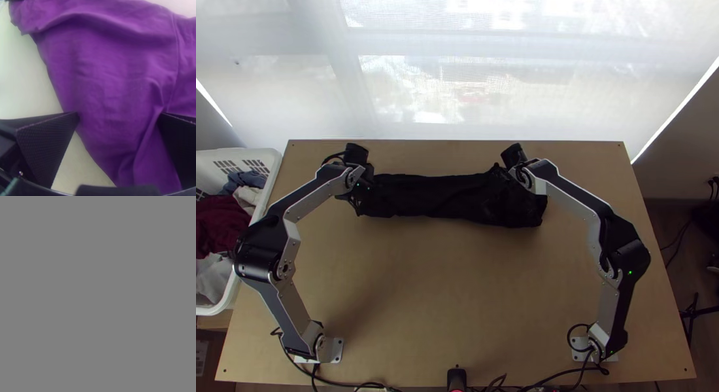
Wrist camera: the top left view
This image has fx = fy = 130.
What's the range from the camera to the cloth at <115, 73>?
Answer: About 103mm
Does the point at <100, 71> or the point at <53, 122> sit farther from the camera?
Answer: The point at <100, 71>
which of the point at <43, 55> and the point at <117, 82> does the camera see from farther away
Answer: The point at <43, 55>
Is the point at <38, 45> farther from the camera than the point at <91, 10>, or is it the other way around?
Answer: The point at <38, 45>
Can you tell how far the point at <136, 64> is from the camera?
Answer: About 97mm
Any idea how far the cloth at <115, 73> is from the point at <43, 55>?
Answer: About 97mm
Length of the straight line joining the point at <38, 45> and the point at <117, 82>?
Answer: About 124mm
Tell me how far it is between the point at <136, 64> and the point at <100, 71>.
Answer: About 31mm
